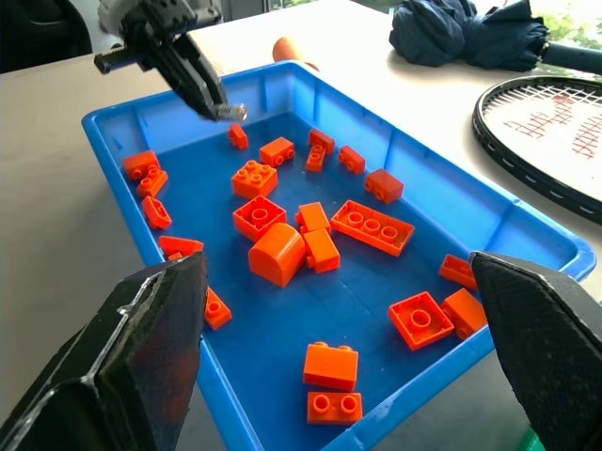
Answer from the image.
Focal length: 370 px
### Does the spot at (568, 304) or the spot at (411, 281) sit farther from the camera?
the spot at (411, 281)

### What distance separates the spot at (351, 134) from the spot at (297, 341) in mm? No need to be exact.
approximately 206 millimetres

### If I drew a straight line from the spot at (364, 43) to the spot at (118, 26), how long would it be in mm? No need to be exact.
approximately 432 millimetres

